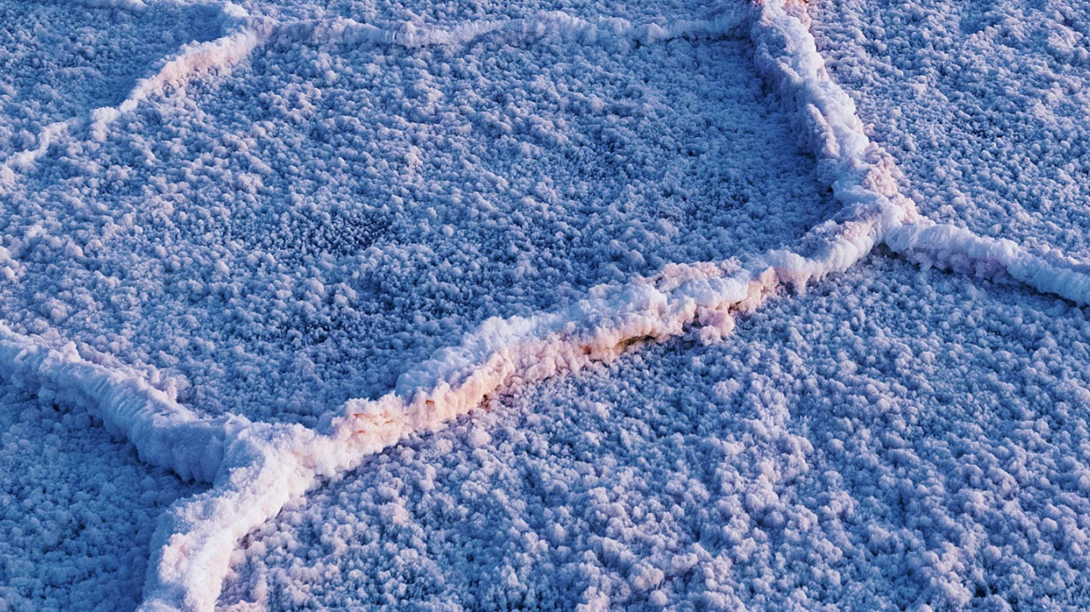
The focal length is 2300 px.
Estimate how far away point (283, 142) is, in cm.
322.1
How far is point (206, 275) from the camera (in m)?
2.942
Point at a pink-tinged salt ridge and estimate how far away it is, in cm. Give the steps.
Location: (464, 390)
Edges: (159, 543), (878, 226)
Size in pixels = √((878 - 159)² + (543 - 226)²) = 786 px
Physical size ≈ 93.6 cm
Depth = focal length · physical size / size in pixels = 2300 · 93.6 / 786 = 273.9 cm
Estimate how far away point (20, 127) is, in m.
3.217
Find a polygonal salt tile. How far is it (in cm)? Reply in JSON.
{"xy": [388, 204], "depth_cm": 309.2}
